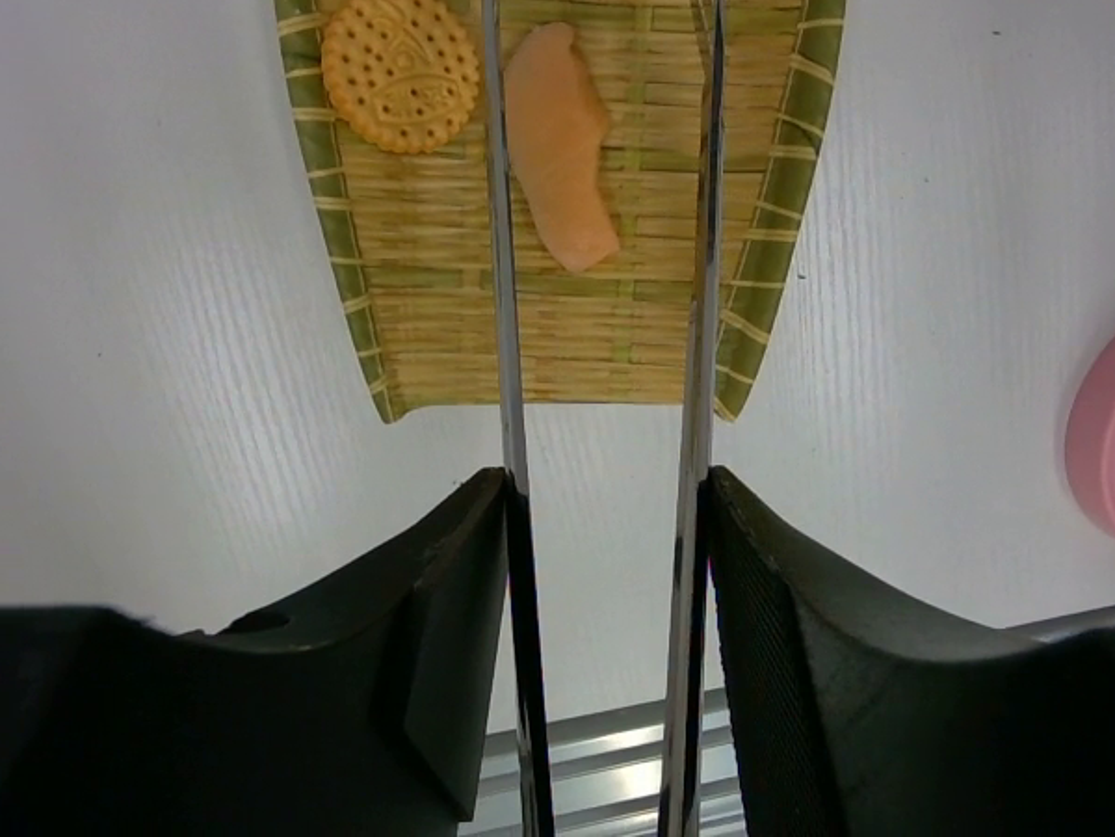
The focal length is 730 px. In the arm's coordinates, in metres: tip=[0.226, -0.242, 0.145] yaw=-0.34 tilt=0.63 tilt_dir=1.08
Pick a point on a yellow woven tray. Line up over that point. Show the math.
Yellow woven tray: pixel (406, 227)
Where the gripper would land: (573, 369)
Gap right in the picture ≈ -0.053 m
Gap up in the picture ≈ 0.049 m
Picture right, in the arm's axes = (cos(yaw), sin(yaw)) = (cos(-0.34), sin(-0.34)) = (0.943, -0.333)
Picture up, in the arm's axes = (-sin(yaw), cos(yaw)) = (0.333, 0.943)
Move = gap right · picture right + gap up · picture up = -0.053 · (0.943, -0.333) + 0.049 · (0.333, 0.943) = (-0.034, 0.064) m
Goal = tip + move = (0.226, -0.242) + (-0.034, 0.064) = (0.192, -0.178) m
Length of the move = √((-0.034)² + 0.064²) = 0.072 m
Lined up already (within 0.02 m)? 0.072 ≥ 0.02, so no
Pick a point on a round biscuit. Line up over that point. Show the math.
Round biscuit: pixel (396, 54)
Where the gripper would land: (573, 369)
Gap right in the picture ≈ -0.051 m
Gap up in the picture ≈ 0.101 m
Picture right, in the arm's axes = (cos(yaw), sin(yaw)) = (cos(-0.34), sin(-0.34)) = (0.943, -0.333)
Picture up, in the arm's axes = (-sin(yaw), cos(yaw)) = (0.333, 0.943)
Move = gap right · picture right + gap up · picture up = -0.051 · (0.943, -0.333) + 0.101 · (0.333, 0.943) = (-0.014, 0.112) m
Goal = tip + move = (0.226, -0.242) + (-0.014, 0.112) = (0.212, -0.130) m
Length of the move = √((-0.014)² + 0.112²) = 0.113 m
Lined up already (within 0.02 m)? 0.113 ≥ 0.02, so no
